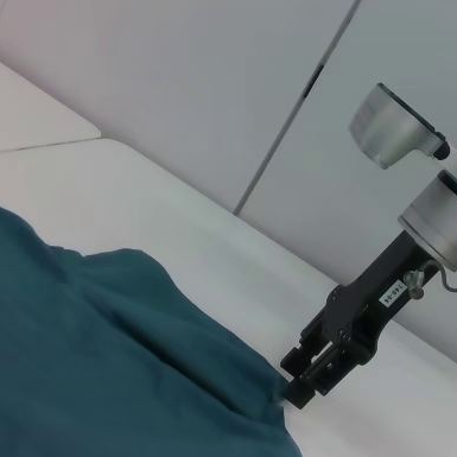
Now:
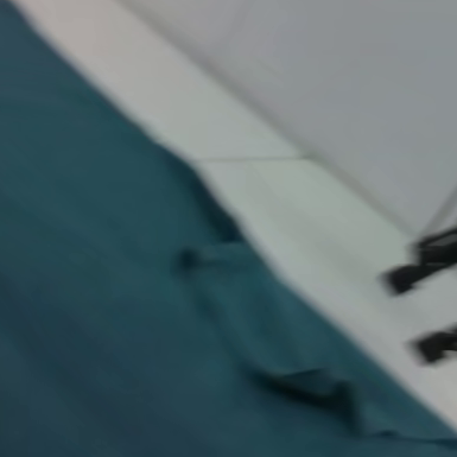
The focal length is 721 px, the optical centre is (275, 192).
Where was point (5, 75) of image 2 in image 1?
out of view
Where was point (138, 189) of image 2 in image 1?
out of view
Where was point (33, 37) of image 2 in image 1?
out of view
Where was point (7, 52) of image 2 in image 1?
out of view
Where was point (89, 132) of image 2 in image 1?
out of view
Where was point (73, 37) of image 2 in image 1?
out of view
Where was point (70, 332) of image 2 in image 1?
out of view
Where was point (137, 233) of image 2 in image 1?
out of view
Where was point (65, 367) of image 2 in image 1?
out of view
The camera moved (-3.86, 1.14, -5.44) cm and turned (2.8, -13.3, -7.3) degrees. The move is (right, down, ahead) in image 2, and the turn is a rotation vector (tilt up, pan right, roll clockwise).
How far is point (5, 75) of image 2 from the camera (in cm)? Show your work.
Same point in image 1: out of view, so can't triangulate
Depth by eye ≈ 63.0 cm
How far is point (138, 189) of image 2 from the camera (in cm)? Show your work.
Same point in image 1: out of view, so can't triangulate
Depth by eye ≈ 58.7 cm
